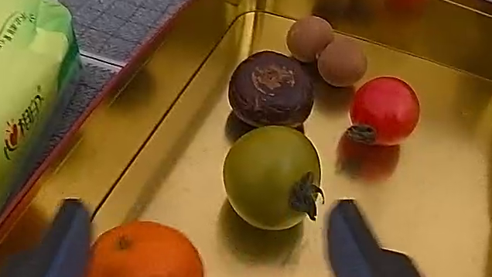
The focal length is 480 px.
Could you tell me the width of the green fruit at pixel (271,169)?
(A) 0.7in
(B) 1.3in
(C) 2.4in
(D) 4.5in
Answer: B
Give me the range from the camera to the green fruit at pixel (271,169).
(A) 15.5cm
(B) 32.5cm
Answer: A
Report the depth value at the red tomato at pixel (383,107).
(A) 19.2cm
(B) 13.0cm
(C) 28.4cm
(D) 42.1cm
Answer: A
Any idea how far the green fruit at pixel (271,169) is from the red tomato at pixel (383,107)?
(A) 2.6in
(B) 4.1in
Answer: A
